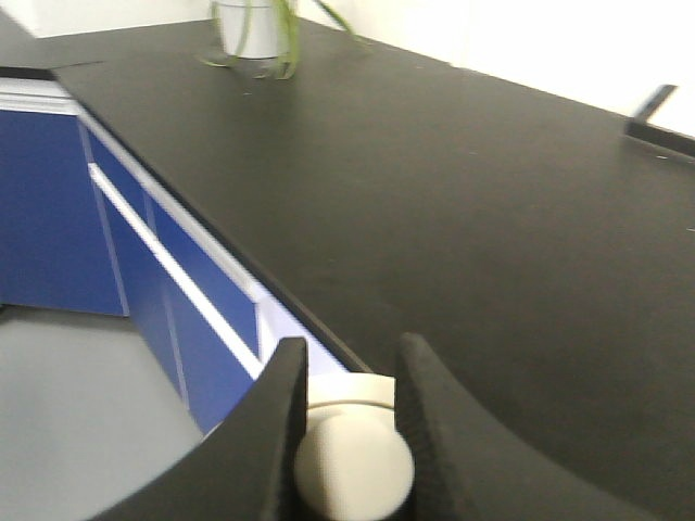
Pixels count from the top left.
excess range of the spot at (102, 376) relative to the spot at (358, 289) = 93 centimeters.
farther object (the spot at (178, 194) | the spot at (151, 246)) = The spot at (151, 246).
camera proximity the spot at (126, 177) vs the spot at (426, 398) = The spot at (426, 398).
